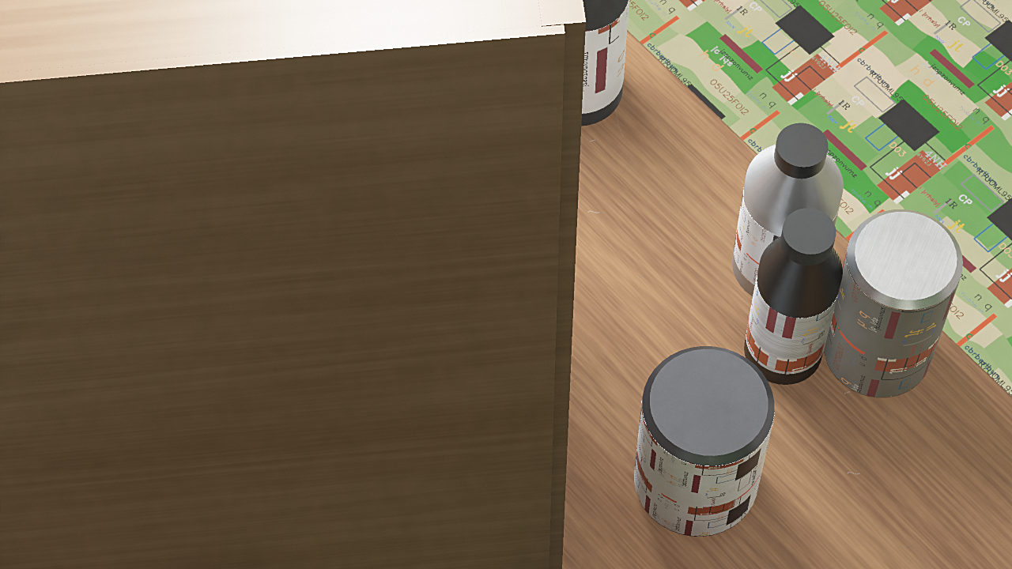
Camera distance of the bottle at pixel x=794, y=299?
A) 259 centimetres
B) 132 centimetres
C) 67 centimetres
=> B
pixel x=619, y=42 or pixel x=71, y=507 nearer to camera
A) pixel x=619, y=42
B) pixel x=71, y=507
=> B
Distance from camera: which is greater, the can at pixel x=702, y=440 or pixel x=343, y=176?
A) the can at pixel x=702, y=440
B) pixel x=343, y=176
=> A
What is the true 3D distance from the can at pixel x=702, y=440 to the bottle at pixel x=794, y=299?
A) 6 centimetres
B) 34 centimetres
C) 11 centimetres
D) 19 centimetres
=> C
Tell me the distance from the viewpoint to pixel x=719, y=121.
A) 316 centimetres
B) 150 centimetres
C) 71 centimetres
D) 666 centimetres
=> B
Looking at this photo, what's the depth of pixel x=355, y=467?
A) 106 centimetres
B) 57 centimetres
=> A
What's nearer the camera in this picture, pixel x=792, y=25 or pixel x=496, y=274?
A) pixel x=496, y=274
B) pixel x=792, y=25
=> A
